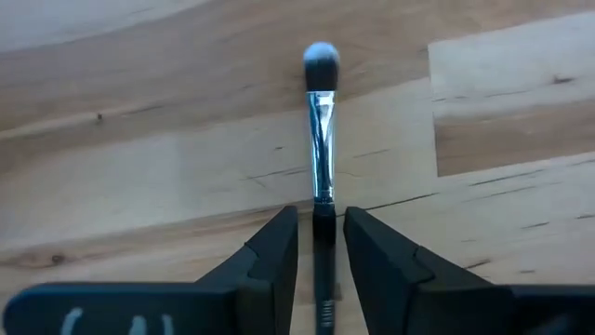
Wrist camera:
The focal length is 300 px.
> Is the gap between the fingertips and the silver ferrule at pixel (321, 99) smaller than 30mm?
No.
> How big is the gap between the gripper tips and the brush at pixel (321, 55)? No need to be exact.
The separation between the fingertips and the brush at pixel (321, 55) measures 6cm.
